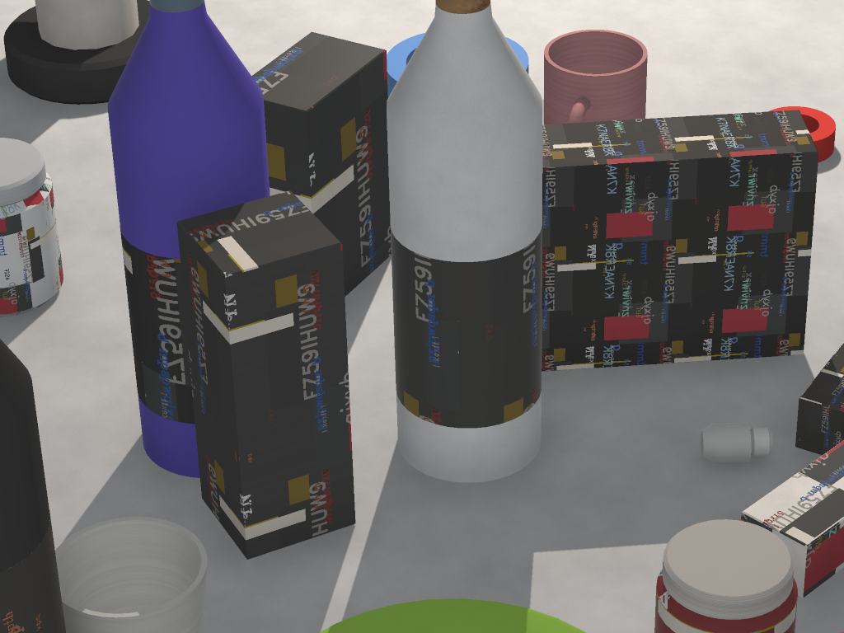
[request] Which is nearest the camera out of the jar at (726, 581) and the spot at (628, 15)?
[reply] It looks like the jar at (726, 581) is nearer.
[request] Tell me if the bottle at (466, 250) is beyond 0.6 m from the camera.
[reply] Yes
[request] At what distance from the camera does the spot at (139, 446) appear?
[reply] 1.48 m.
